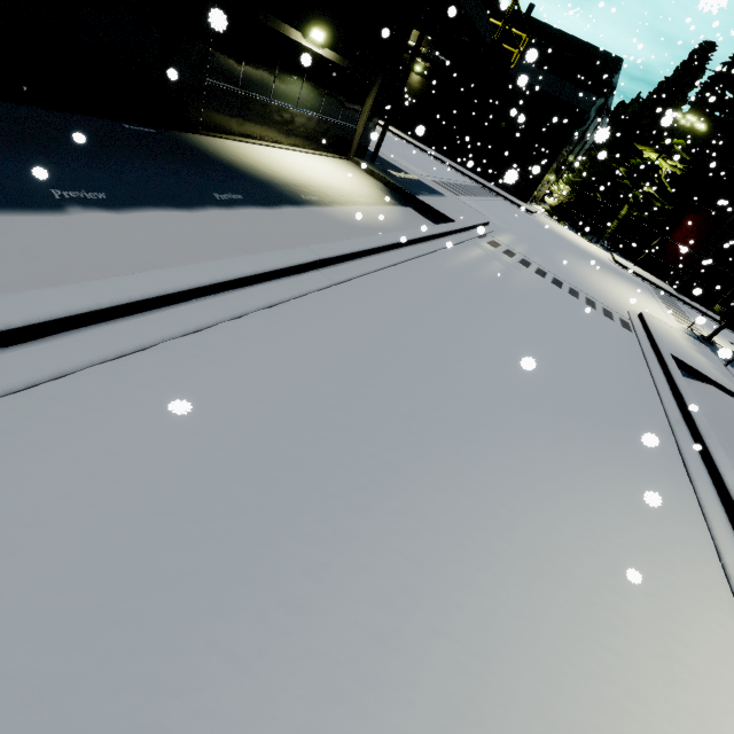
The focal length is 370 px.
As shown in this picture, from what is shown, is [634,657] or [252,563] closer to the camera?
[252,563]

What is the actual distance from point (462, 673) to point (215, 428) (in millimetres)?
2575

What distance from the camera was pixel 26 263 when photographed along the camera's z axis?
3.92 meters

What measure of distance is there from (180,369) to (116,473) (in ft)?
3.73

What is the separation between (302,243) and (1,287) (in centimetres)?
468

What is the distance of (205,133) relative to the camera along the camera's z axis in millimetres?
8891

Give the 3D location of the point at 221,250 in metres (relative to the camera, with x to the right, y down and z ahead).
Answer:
(-2.29, -1.84, 5.80)

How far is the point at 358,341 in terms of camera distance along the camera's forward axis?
508 centimetres

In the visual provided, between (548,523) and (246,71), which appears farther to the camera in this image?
(246,71)

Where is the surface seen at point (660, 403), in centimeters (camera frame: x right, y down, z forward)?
(672, 83, 842)

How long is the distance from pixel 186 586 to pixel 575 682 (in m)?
2.92

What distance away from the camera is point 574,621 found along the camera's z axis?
10.4ft

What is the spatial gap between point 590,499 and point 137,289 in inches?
222

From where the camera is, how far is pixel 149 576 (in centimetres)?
219

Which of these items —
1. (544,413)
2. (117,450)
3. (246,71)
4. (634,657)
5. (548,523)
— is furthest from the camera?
(246,71)

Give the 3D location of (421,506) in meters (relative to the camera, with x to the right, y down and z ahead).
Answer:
(0.51, 1.29, 3.41)

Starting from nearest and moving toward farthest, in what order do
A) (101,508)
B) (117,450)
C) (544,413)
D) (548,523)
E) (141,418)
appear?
(101,508)
(117,450)
(141,418)
(548,523)
(544,413)

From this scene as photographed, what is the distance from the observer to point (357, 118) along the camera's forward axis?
13.6 meters

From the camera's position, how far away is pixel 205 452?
293 cm

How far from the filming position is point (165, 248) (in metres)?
5.21

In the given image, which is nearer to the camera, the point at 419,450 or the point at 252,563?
the point at 252,563

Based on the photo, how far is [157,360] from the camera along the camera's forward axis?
3.40 meters

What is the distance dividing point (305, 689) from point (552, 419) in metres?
4.97
